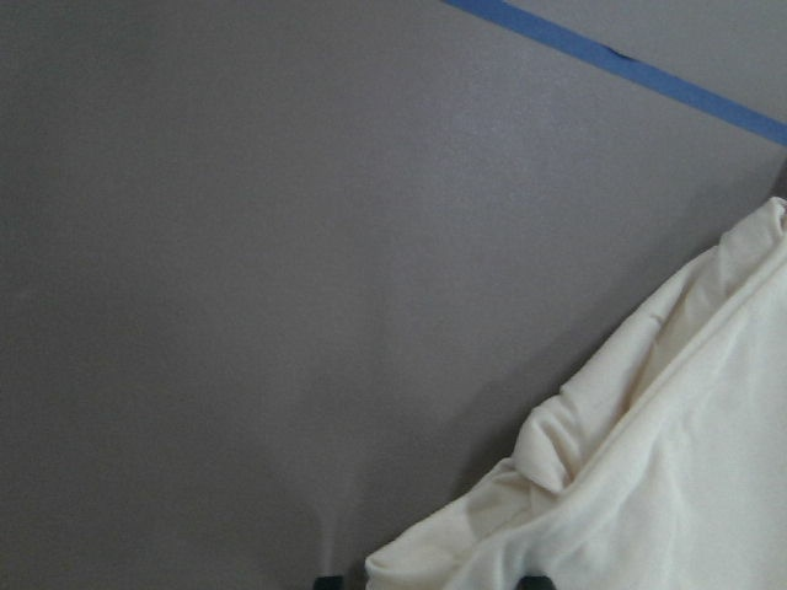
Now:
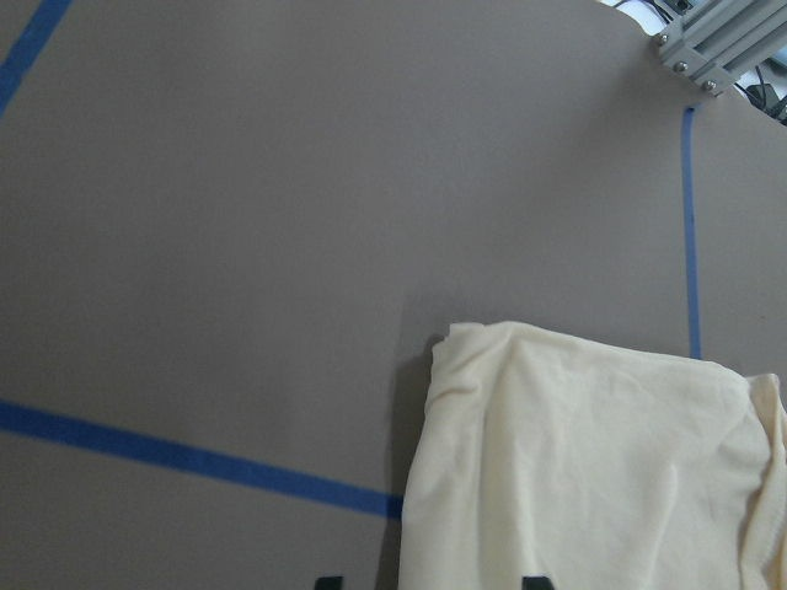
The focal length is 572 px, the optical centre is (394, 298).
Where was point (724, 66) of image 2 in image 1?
out of view
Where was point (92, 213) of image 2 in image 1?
out of view
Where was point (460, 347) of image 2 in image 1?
out of view
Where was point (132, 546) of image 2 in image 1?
out of view
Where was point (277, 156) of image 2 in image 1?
out of view
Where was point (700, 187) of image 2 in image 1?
out of view
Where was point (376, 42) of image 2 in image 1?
out of view
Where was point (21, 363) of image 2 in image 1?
out of view
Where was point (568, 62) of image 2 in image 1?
out of view
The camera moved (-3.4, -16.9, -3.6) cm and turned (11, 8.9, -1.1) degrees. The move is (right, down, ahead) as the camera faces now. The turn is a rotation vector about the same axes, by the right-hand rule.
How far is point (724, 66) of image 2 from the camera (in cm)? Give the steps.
Match in image 1: out of view, so can't triangulate
Depth by eye ≈ 44.7 cm
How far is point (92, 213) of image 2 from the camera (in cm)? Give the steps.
Match in image 1: out of view, so can't triangulate
Depth by eye ≈ 23.1 cm
